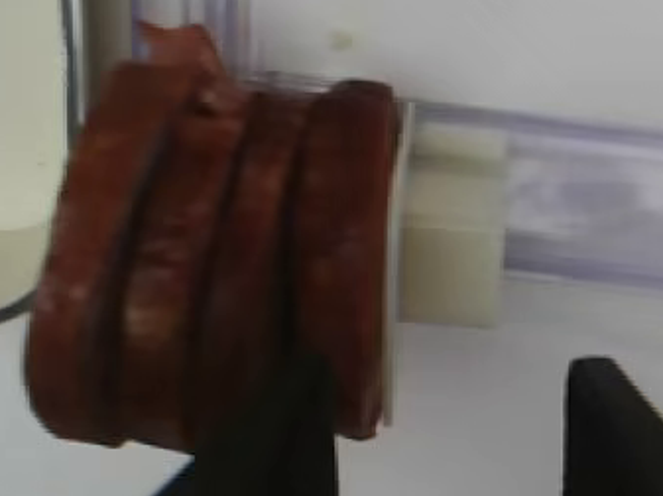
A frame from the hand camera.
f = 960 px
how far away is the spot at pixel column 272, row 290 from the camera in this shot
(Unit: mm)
144 mm
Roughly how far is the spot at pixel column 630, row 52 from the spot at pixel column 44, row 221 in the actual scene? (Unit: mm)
126 mm
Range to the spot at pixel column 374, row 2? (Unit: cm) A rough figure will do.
18 cm
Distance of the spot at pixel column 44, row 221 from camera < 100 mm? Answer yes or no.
No
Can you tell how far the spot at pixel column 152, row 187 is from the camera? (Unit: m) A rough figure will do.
0.14 m
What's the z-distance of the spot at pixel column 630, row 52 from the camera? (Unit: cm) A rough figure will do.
18 cm
